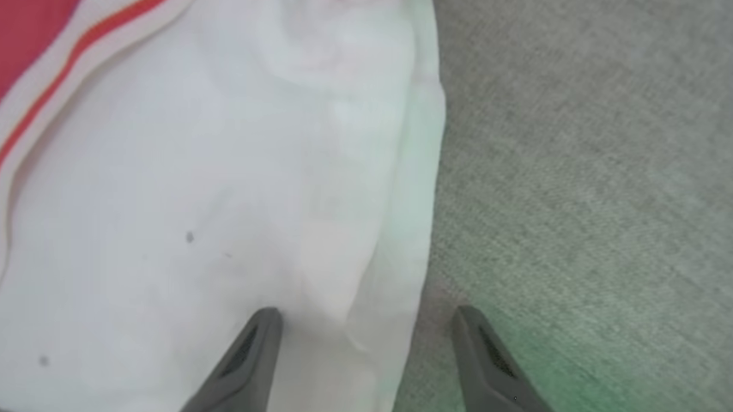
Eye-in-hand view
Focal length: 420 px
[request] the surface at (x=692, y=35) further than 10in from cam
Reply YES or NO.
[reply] NO
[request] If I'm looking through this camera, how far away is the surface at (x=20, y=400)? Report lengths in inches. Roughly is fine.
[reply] 4in
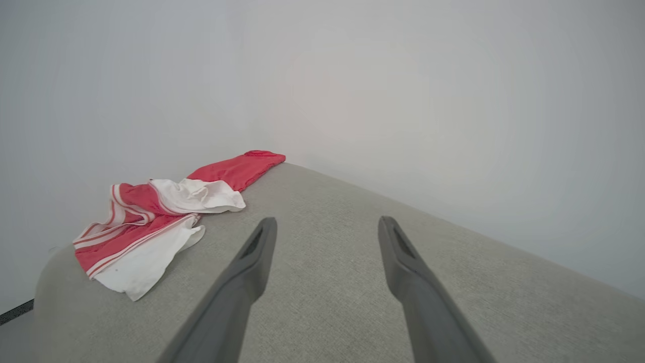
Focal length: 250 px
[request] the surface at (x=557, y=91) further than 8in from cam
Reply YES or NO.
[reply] YES
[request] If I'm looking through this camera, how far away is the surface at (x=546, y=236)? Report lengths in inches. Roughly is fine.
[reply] 17in
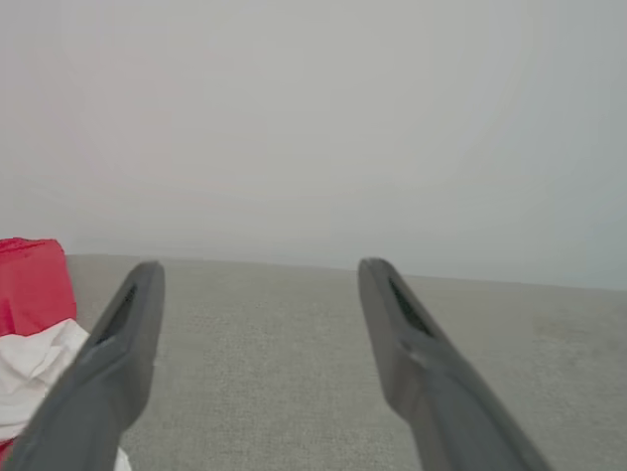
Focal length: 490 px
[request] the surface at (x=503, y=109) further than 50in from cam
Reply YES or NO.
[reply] NO
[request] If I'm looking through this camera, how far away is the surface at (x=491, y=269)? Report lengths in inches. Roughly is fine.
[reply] 28in
